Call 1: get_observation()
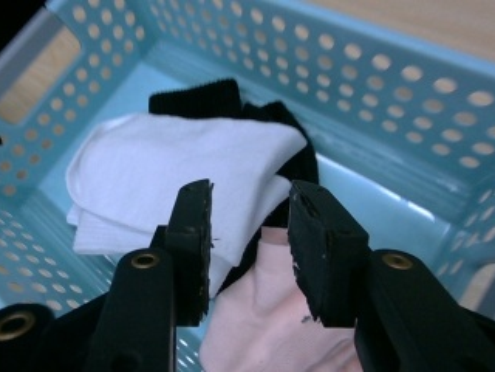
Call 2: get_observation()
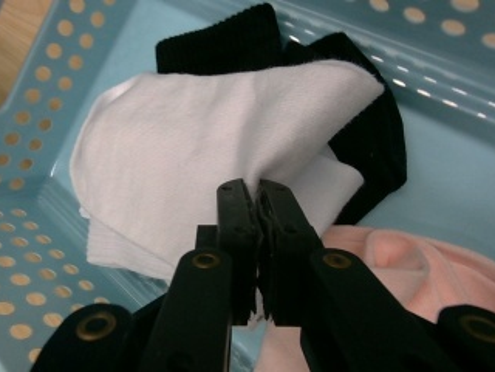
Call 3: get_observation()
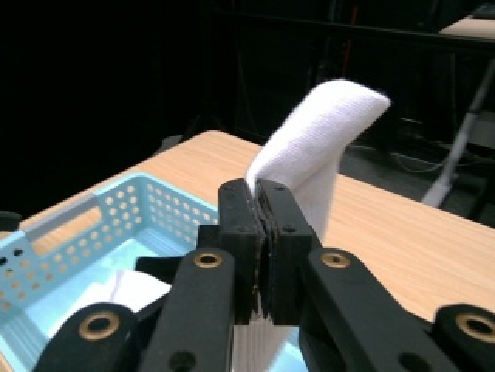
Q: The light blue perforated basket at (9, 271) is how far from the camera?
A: 300 millimetres
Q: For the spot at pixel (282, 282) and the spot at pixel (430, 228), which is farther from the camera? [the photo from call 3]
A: The spot at pixel (430, 228)
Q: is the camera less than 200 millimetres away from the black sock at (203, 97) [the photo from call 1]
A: No
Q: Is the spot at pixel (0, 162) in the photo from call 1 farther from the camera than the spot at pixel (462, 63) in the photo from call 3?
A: No
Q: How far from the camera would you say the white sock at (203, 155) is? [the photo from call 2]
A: 133 millimetres
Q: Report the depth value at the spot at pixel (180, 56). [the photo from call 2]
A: 177 millimetres
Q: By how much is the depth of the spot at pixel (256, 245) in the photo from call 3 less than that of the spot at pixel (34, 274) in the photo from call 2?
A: 88 millimetres
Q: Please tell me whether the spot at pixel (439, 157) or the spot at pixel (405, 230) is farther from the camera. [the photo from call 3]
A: The spot at pixel (439, 157)
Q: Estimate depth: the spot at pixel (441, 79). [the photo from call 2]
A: 151 millimetres
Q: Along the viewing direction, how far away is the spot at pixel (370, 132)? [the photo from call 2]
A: 138 millimetres
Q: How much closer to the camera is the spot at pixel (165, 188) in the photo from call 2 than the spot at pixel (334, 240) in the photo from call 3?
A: 288 millimetres
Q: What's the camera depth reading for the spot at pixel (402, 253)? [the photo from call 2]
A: 138 millimetres
